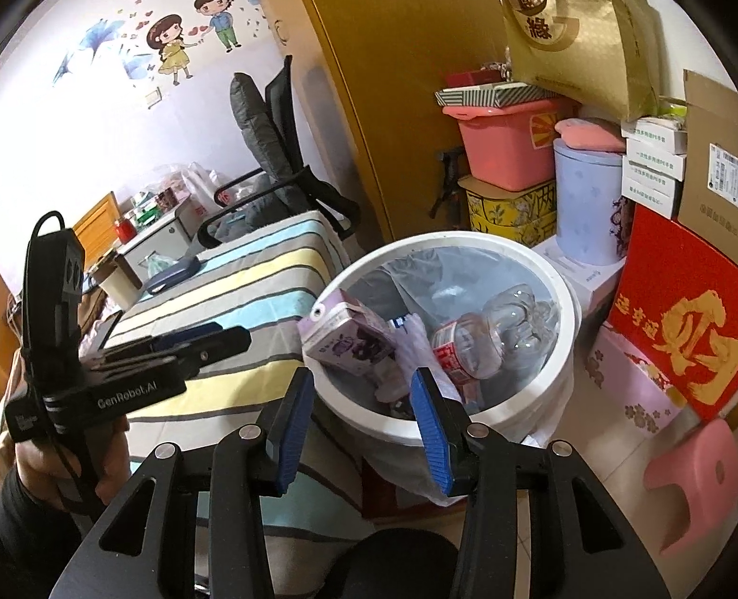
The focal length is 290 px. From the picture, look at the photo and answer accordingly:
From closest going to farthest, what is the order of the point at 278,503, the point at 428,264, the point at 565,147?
the point at 278,503 < the point at 428,264 < the point at 565,147

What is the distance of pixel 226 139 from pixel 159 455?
143.6 cm

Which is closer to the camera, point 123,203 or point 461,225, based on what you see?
point 461,225

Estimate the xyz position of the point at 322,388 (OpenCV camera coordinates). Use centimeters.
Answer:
(-3.4, 6.6, 20.8)

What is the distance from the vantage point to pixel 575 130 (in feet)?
1.299

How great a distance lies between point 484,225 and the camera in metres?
0.690

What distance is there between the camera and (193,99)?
933 mm

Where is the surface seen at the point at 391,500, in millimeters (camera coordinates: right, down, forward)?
(34, 281, 338)

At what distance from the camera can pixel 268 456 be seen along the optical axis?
2.71 inches

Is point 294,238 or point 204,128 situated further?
point 204,128

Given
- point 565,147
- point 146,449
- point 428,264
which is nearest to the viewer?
point 146,449

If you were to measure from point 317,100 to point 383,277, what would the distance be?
0.703 meters

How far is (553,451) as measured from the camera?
0.064 m

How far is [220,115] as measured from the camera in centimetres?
102.4

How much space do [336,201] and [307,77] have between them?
16.55 inches

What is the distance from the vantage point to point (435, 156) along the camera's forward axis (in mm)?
670

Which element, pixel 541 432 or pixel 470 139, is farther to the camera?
pixel 470 139

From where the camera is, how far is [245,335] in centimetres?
17.8

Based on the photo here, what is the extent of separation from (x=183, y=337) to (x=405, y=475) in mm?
211

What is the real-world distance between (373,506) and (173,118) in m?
1.592

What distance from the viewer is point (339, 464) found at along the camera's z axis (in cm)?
23.4

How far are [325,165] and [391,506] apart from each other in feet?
3.672

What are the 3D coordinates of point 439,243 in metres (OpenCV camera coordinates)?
(0.082, -0.064, 0.326)
